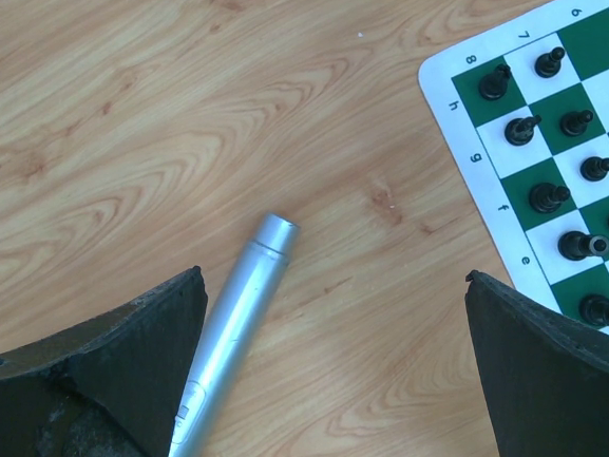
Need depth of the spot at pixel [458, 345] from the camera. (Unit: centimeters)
Approximately 28.5cm.

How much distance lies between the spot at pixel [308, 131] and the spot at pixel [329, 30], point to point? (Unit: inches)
Approximately 2.8in.

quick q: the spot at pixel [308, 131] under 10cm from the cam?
No.

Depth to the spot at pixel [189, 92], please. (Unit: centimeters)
Approximately 32.6cm.

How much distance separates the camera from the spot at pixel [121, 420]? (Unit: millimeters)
Approximately 94mm.

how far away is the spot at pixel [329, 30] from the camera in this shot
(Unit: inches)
Approximately 12.2in.

